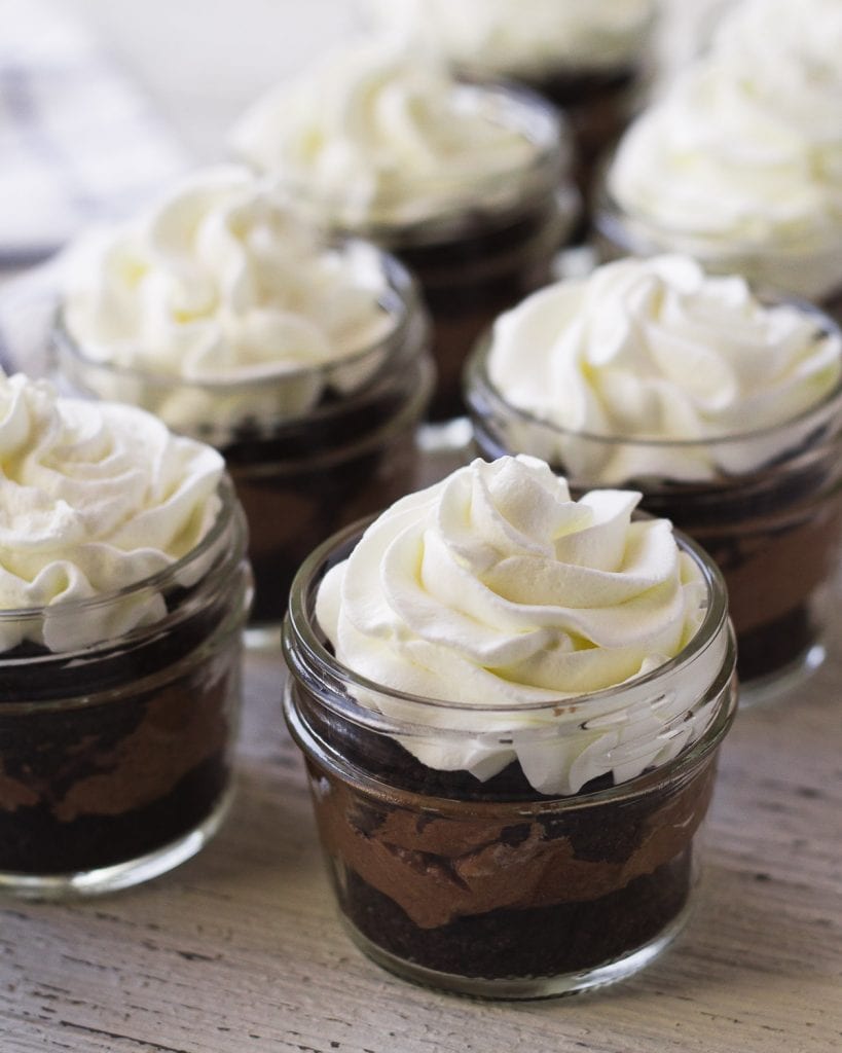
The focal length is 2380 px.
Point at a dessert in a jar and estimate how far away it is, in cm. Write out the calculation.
Position in the image: (512, 727)
Edge pixels: (503, 462), (520, 996)
Span in the image = sqrt((520 - 503)^2 + (996 - 462)^2) = 534 px
True span: about 8.2 cm
Depth = focal length * true span / span in the image = 2380 * 8.2 / 534 = 36.5 cm
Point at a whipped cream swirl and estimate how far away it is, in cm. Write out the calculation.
Position in the image: (518, 624)
Edge pixels: (331, 571), (720, 659)
Span in the image = sqrt((720 - 331)^2 + (659 - 571)^2) = 399 px
True span: about 6.1 cm
Depth = focal length * true span / span in the image = 2380 * 6.1 / 399 = 36.4 cm
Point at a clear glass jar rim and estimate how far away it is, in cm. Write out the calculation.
Position in the image: (583, 702)
Edge pixels: (283, 643), (712, 643)
Span in the image = 712 - 283 = 429 px
True span: about 6.7 cm
Depth = focal length * true span / span in the image = 2380 * 6.7 / 429 = 37.2 cm
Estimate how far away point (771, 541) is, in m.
0.436
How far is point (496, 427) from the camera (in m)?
0.444
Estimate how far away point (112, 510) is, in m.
0.392
